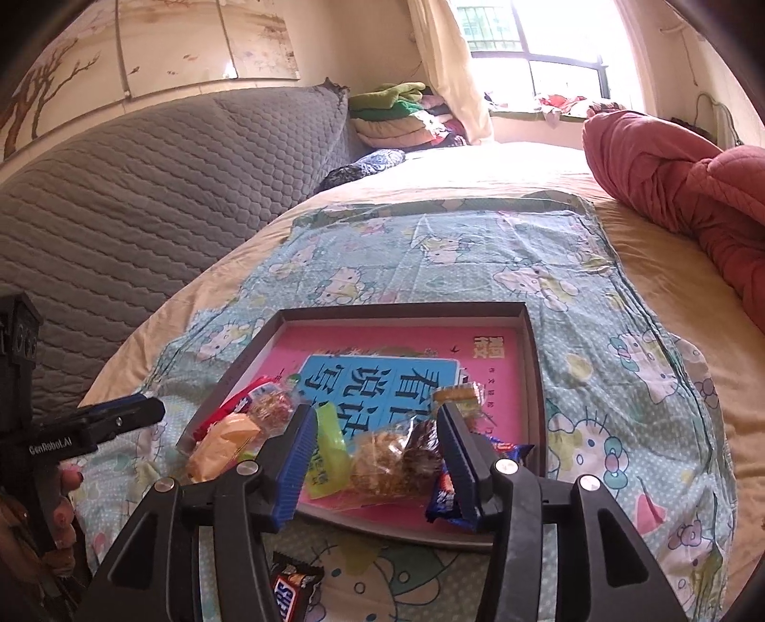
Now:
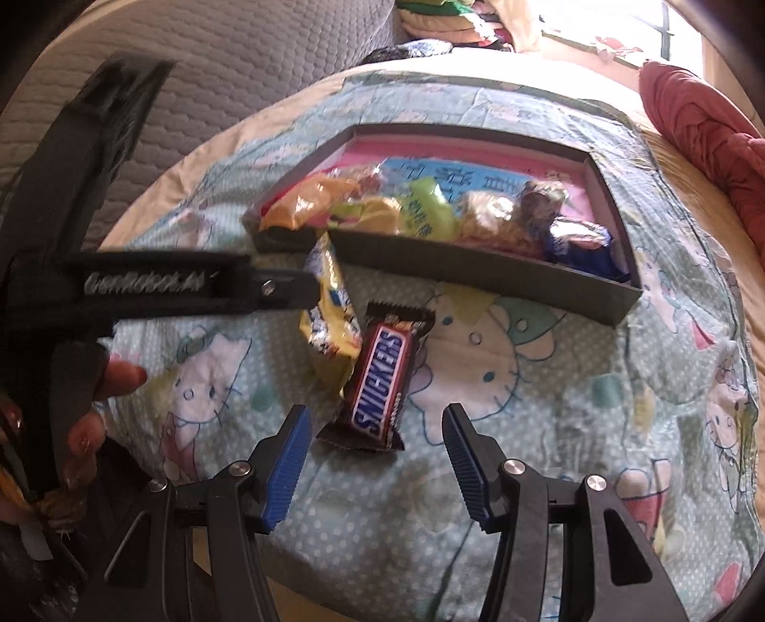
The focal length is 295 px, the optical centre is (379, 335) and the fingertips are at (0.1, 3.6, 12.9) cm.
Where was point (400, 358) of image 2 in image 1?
[290, 607]
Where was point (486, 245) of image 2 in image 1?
[371, 504]
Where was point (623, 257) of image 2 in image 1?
[539, 468]
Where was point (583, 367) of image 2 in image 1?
[464, 610]
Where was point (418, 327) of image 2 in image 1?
[307, 581]
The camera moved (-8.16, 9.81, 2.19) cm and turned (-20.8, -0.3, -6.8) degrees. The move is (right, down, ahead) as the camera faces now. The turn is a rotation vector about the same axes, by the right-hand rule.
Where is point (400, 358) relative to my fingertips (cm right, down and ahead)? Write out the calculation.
In image 1: (290, 607)
Lens distortion: too large to triangulate
Depth ≈ 14.8 cm
Right of the camera = (x - centre x) · depth / focal length = (400 - 379) · 14.8 / 295 = 1.1 cm
Down from the camera = (y - centre y) · depth / focal length = (358 - 335) · 14.8 / 295 = 1.2 cm
From the fingertips = (right, down, depth) - fingertips = (1.1, 1.2, 14.8) - (0.1, 3.6, 12.9) = (1.0, -2.4, 1.9) cm
Between the fingers? no
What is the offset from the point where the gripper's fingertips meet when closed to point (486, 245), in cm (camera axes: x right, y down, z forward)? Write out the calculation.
In image 1: (371, 504)
Lens distortion: too large to triangulate
Depth ≈ 17.3 cm
Right of the camera ≈ 6.8 cm
Down from the camera ≈ -5.7 cm
From the fingertips = (right, down, depth) - fingertips = (6.8, -5.7, 17.3) - (0.1, 3.6, 12.9) = (6.7, -9.3, 4.4) cm
Between the fingers? no
